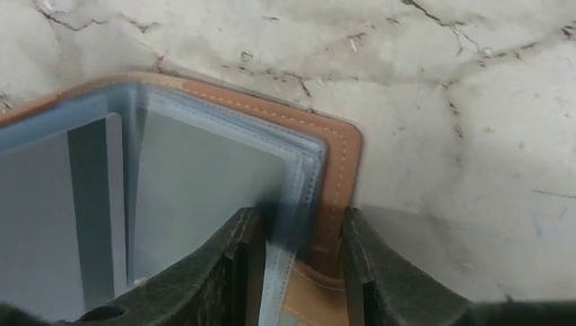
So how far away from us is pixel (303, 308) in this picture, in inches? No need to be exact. The depth is 7 inches.
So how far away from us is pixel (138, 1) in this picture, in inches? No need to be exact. The depth is 6 inches.
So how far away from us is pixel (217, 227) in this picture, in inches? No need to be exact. The depth is 7 inches.
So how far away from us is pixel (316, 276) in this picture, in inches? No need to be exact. The depth is 6 inches.
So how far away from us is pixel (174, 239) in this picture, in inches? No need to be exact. The depth is 7 inches.
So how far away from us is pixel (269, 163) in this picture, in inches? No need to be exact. The depth is 6 inches.
